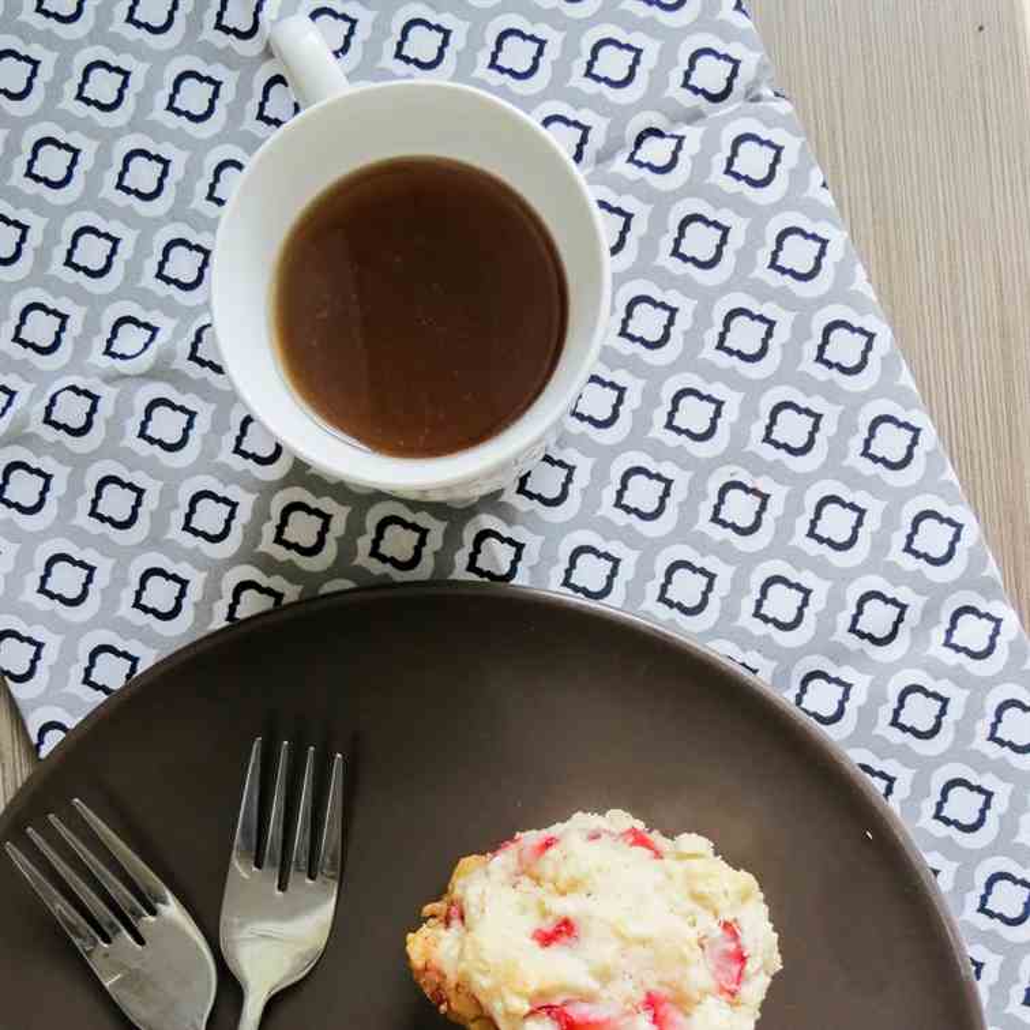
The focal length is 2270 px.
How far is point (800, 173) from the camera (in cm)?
56.9
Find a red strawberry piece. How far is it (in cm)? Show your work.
Location: (576, 1015)
Edge pixels: (530, 1011), (612, 1019)
Size in pixels = √((612 - 530)² + (1019 - 1011)²) = 82 px
Physical size ≈ 1.8 cm
Distance = focal length × physical size / size in pixels = 2270 × 1.8 / 82 = 49.8 cm
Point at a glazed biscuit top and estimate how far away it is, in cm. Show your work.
Location: (606, 931)
Edge pixels: (440, 920), (775, 944)
Size in pixels = √((775 - 440)² + (944 - 920)²) = 336 px
Physical size ≈ 7.5 cm
Distance = focal length × physical size / size in pixels = 2270 × 7.5 / 336 = 50.7 cm
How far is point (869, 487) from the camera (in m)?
0.563
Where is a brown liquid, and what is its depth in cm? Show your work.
Location: (418, 305)
Edge pixels: (416, 455), (421, 158)
Size in pixels = √((421 - 416)² + (455 - 158)²) = 297 px
Physical size ≈ 6.9 cm
Distance = focal length × physical size / size in pixels = 2270 × 6.9 / 297 = 52.7 cm
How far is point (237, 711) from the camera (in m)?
0.550
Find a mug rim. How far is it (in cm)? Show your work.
Location: (480, 451)
Edge pixels: (353, 87), (459, 484)
Size in pixels = √((459 - 353)² + (484 - 87)²) = 411 px
Physical size ≈ 9.4 cm
Distance = focal length × physical size / size in pixels = 2270 × 9.4 / 411 = 51.9 cm
